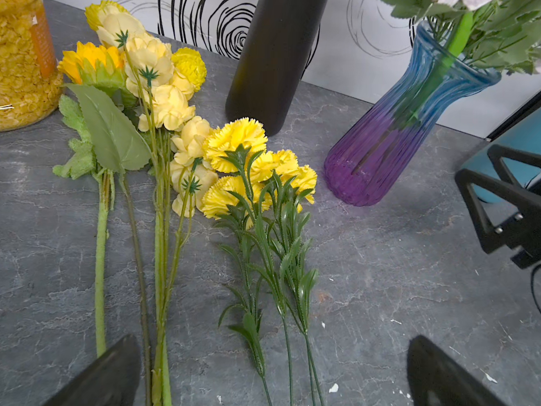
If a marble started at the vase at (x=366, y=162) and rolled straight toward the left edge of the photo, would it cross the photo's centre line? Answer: yes
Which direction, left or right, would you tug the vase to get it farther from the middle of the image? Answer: right
